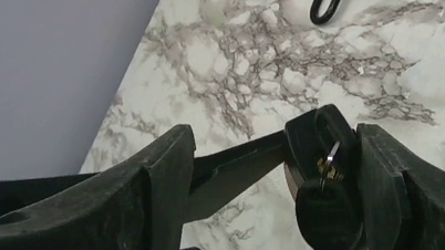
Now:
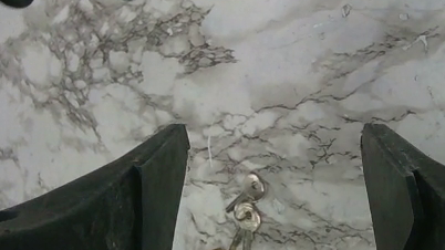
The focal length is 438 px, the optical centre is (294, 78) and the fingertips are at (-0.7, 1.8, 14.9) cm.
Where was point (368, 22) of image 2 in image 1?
out of view
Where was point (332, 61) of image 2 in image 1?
out of view
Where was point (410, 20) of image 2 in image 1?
out of view
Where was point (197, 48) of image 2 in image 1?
[390, 96]
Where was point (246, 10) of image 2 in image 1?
out of view
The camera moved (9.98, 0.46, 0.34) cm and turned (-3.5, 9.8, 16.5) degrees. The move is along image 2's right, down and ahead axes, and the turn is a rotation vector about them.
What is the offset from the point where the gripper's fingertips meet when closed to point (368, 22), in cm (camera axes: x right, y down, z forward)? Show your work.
Same point in image 1: out of view, so can't triangulate
Estimated depth ≈ 28.4 cm
Right of the camera = (x − centre x) × depth ÷ focal length = (368 − 294) × 28.4 ÷ 438 = 4.8 cm
Down from the camera = (y − centre y) × depth ÷ focal length = (22 − 78) × 28.4 ÷ 438 = -3.6 cm
Offset = (right, down, depth) − fingertips = (4.8, -3.6, 28.4) − (-0.7, 1.8, 14.9) = (5.5, -5.4, 13.5) cm
Between the fingers? no
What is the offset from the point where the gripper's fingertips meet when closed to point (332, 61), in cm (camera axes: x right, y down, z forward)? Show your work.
Same point in image 1: out of view, so can't triangulate
Estimated depth ≈ 29.7 cm
Right of the camera = (x − centre x) × depth ÷ focal length = (332 − 294) × 29.7 ÷ 438 = 2.6 cm
Down from the camera = (y − centre y) × depth ÷ focal length = (61 − 78) × 29.7 ÷ 438 = -1.2 cm
Offset = (right, down, depth) − fingertips = (2.6, -1.2, 29.7) − (-0.7, 1.8, 14.9) = (3.3, -3.0, 14.8) cm
Between the fingers? no
